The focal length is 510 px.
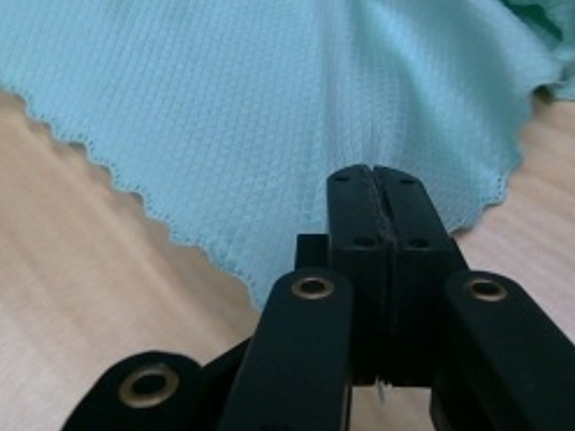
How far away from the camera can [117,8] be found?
0.563 feet

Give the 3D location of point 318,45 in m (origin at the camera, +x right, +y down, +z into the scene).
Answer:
(0.010, -0.055, 0.159)

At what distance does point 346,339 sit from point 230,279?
0.210 ft

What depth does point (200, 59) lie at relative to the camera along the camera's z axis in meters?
0.162

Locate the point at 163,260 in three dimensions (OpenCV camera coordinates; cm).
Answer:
(-3.3, 1.2, 13.8)

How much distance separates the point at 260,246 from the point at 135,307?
39 millimetres

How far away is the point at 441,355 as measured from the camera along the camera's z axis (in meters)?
0.075

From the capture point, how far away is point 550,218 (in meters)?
0.136

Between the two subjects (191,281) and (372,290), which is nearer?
(372,290)

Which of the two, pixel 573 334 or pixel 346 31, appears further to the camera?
pixel 346 31

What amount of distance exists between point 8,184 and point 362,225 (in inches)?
4.51

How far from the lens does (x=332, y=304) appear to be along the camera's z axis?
0.226ft

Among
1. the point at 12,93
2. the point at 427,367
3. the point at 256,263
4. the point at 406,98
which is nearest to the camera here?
the point at 427,367

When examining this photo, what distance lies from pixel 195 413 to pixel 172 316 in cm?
7.6

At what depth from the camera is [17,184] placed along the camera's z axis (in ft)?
0.494

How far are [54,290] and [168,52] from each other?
3.15 inches

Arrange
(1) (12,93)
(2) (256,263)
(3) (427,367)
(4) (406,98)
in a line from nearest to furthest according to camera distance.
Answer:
(3) (427,367)
(2) (256,263)
(4) (406,98)
(1) (12,93)

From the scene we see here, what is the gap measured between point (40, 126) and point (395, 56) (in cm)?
11.1

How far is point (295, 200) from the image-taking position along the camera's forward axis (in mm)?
126

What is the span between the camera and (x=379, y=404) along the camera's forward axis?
0.390 feet

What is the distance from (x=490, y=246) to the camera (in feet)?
0.436

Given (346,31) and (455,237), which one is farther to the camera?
(346,31)

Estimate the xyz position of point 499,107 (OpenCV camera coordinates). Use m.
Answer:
(0.063, -0.032, 0.144)
